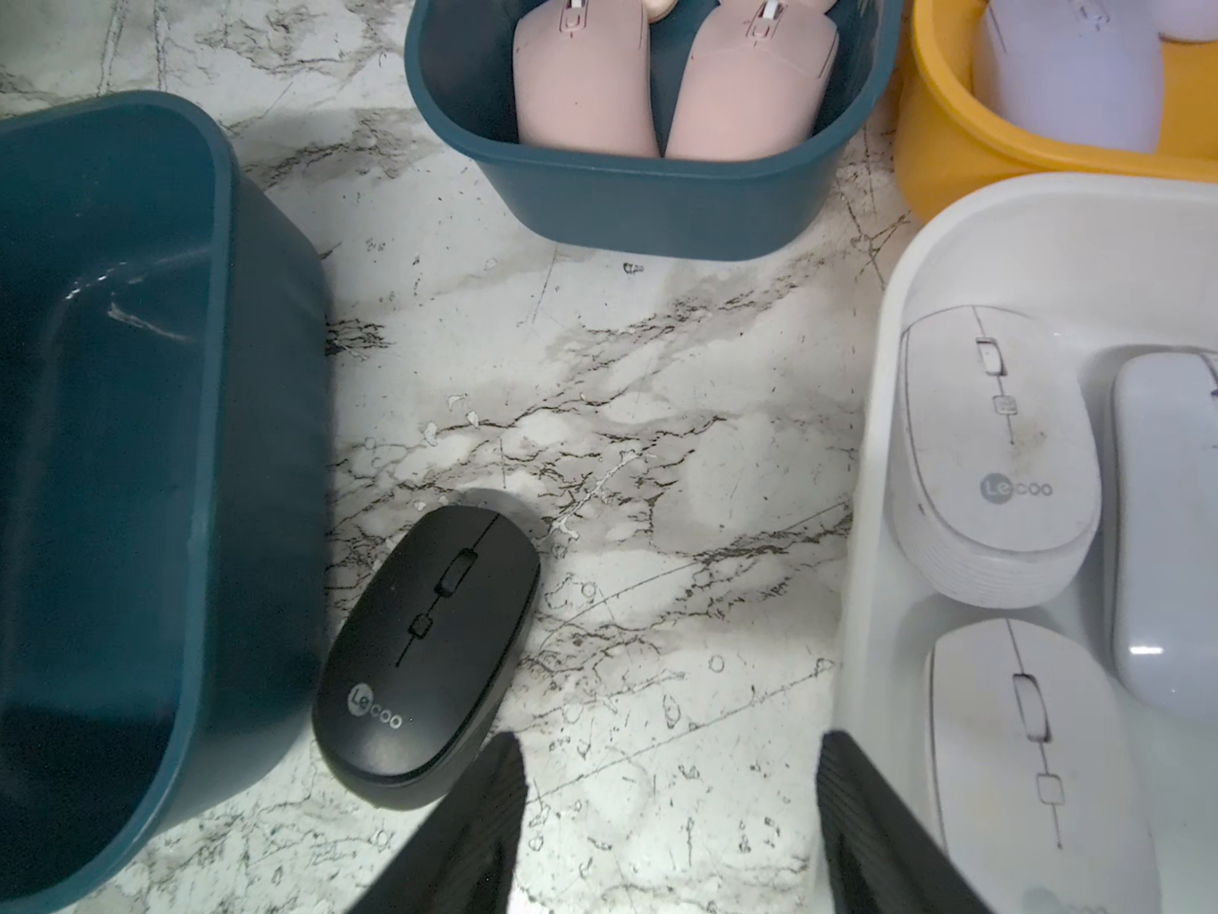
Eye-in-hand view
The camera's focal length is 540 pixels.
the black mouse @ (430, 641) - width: 6.0 cm
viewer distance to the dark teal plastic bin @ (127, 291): 26.0 cm
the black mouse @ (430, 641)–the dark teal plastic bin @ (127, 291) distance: 24.1 cm
